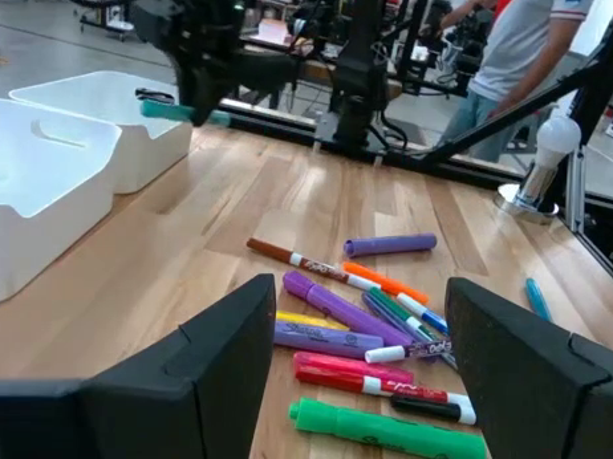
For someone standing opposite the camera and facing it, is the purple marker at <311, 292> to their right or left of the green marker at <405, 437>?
right
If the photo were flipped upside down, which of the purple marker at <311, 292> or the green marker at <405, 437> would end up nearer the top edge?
the green marker
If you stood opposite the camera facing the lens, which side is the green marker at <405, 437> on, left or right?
left
